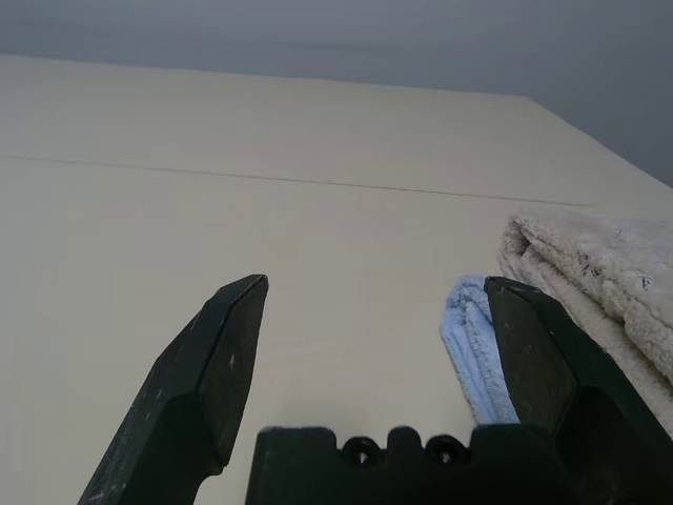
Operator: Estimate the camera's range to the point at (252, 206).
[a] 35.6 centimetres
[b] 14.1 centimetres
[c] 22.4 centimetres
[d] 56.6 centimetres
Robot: [a]
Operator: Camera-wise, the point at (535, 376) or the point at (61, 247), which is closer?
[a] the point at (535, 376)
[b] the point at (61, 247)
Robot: [a]
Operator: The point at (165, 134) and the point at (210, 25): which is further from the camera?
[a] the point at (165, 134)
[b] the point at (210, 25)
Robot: [b]
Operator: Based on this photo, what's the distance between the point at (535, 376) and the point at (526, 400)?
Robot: 0.7 centimetres
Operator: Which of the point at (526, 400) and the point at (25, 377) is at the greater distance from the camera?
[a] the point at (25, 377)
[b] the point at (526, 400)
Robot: [a]
